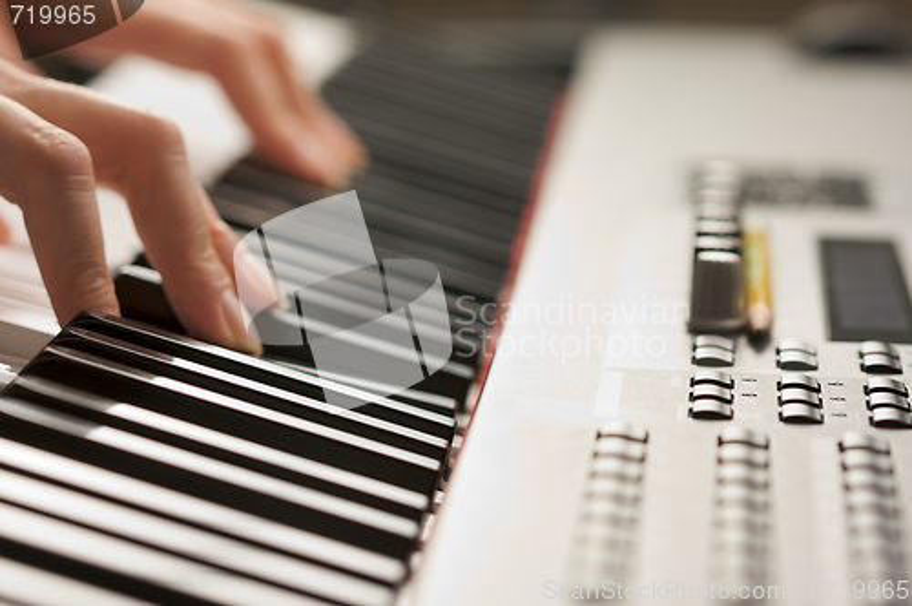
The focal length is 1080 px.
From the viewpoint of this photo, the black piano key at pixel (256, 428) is 23.5cm away.
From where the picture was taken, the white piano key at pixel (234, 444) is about 23.0cm away.
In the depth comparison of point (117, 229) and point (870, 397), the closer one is point (870, 397).
